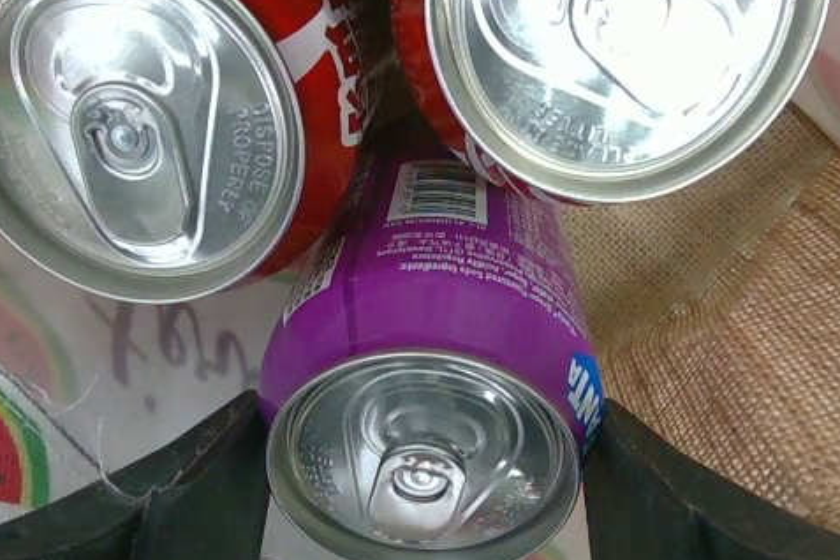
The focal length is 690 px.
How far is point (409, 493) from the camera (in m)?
0.122
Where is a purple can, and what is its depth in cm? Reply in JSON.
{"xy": [430, 388], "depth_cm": 11.1}
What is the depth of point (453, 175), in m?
0.141
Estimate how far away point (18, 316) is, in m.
0.120
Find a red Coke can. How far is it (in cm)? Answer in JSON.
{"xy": [154, 99], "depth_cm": 9.6}
